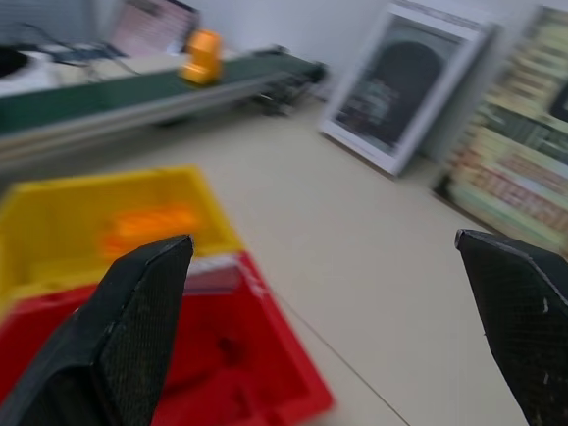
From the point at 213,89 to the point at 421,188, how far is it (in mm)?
335

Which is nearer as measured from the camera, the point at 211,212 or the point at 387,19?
the point at 211,212

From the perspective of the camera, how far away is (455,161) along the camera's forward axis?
0.531 meters

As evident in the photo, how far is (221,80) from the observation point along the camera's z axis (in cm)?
57.7

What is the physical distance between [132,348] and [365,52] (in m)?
0.636

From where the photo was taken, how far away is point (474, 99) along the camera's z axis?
58.4 cm

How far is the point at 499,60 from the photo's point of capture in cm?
54.7

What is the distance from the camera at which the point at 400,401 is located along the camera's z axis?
28.9cm

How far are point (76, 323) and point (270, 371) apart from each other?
196mm

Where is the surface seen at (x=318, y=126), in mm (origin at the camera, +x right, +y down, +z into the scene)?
(58, -147, 652)

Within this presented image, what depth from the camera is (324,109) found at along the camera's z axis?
29.57 inches

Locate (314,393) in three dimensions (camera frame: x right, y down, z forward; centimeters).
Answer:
(1.6, 9.4, 20.2)

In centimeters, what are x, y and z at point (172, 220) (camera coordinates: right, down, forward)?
(-9.8, 0.6, 34.0)

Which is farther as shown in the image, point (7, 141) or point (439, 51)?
point (439, 51)

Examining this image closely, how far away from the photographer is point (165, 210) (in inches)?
13.81

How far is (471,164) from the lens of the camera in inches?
20.35

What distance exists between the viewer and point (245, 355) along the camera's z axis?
0.876ft

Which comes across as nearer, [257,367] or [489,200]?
[257,367]

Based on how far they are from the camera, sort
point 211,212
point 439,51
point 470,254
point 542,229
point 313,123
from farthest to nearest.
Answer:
1. point 313,123
2. point 439,51
3. point 542,229
4. point 211,212
5. point 470,254

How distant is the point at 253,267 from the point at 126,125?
0.926 ft

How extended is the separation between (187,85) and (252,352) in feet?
1.322

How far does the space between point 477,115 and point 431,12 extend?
17.8 centimetres

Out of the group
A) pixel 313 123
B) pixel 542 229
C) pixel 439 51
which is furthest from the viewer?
pixel 313 123
